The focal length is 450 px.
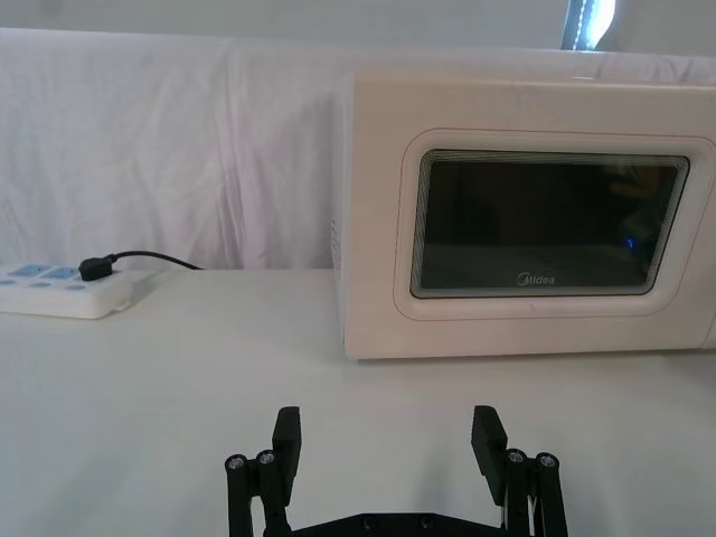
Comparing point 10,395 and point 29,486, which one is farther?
point 10,395

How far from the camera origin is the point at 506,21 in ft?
2.716

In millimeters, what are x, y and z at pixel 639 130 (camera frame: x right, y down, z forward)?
(214, -106, 339)

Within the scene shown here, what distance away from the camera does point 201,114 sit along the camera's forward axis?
0.608 metres

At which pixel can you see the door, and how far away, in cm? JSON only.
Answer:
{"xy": [547, 229], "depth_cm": 37.3}

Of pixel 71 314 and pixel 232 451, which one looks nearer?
pixel 232 451

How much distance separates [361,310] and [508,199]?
15.0 cm

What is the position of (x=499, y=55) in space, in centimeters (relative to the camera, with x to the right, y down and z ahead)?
(19.5, -30.1, 62.3)

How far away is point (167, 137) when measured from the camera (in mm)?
613

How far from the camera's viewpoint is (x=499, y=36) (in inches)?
32.89

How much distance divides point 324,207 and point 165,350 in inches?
13.05

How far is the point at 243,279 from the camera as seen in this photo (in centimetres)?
59.4

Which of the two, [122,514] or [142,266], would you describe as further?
[142,266]

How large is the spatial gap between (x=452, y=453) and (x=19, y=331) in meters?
0.439

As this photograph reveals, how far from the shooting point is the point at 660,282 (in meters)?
0.402

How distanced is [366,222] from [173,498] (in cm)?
22.5

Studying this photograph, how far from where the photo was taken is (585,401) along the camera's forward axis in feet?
1.202

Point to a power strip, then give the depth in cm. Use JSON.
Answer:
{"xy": [62, 293], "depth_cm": 47.1}

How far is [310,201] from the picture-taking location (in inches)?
26.36
